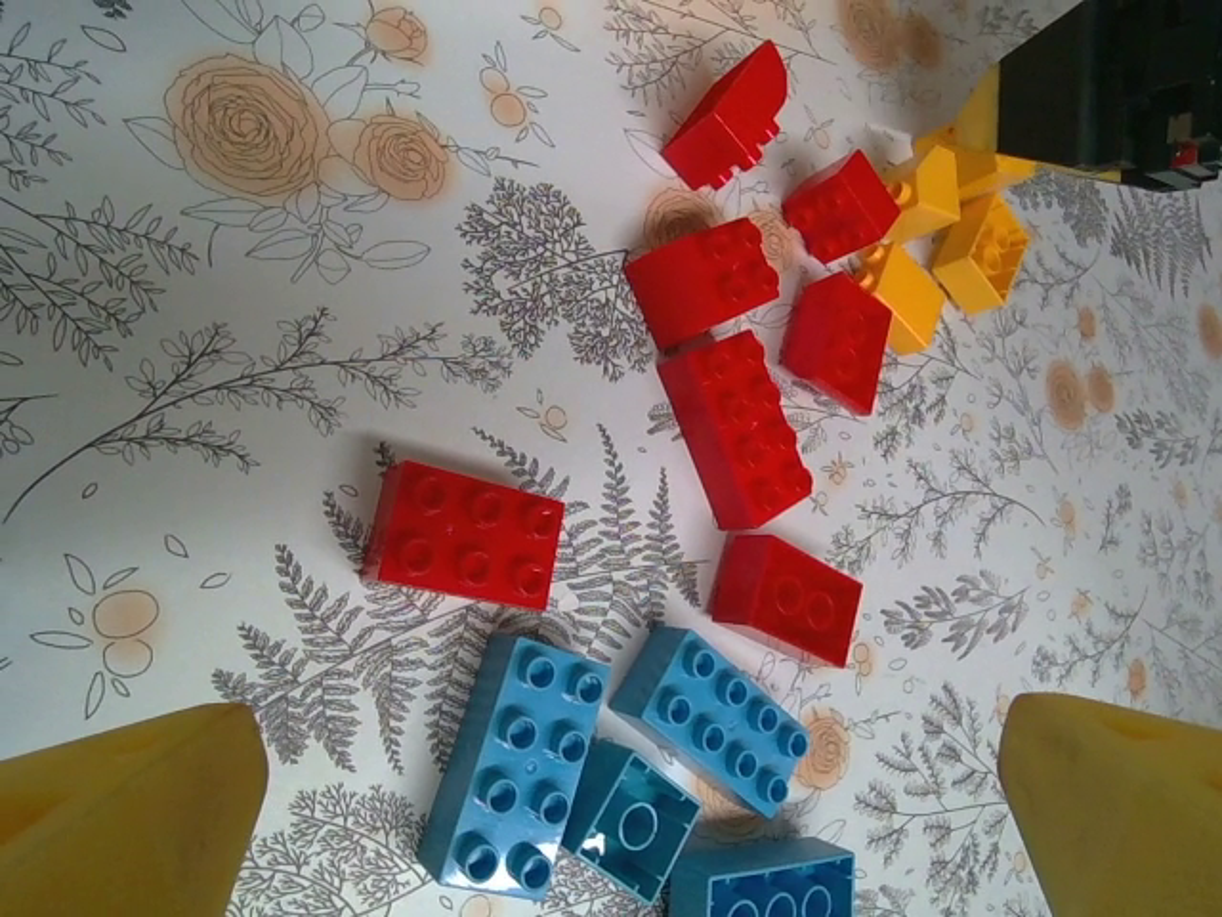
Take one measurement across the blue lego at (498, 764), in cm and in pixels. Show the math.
Physical size ~ 3.6 cm
Edge pixels: (453, 750), (577, 790)
Apparent size = sqrt((577 - 453)**2 + (790 - 750)**2) = 130 px
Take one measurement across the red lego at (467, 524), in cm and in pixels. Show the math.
Physical size ~ 3.1 cm
Edge pixels: (453, 595), (477, 479)
Apparent size = sqrt((477 - 453)**2 + (595 - 479)**2) = 118 px
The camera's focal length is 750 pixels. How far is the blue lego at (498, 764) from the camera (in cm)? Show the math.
Depth = focal length * physical size / apparent size = 750 * 3.6 / 130 = 20.8 cm
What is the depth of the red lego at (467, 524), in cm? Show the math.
Depth = focal length * physical size / apparent size = 750 * 3.1 / 118 = 19.7 cm
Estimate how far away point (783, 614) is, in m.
0.249
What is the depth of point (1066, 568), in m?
0.386
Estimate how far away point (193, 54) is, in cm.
19.4
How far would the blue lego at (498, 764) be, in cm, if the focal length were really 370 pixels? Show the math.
Depth = focal length * physical size / apparent size = 370 * 3.6 / 130 = 10.2 cm
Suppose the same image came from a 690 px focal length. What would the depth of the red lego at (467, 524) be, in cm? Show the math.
Depth = focal length * physical size / apparent size = 690 * 3.1 / 118 = 18.1 cm
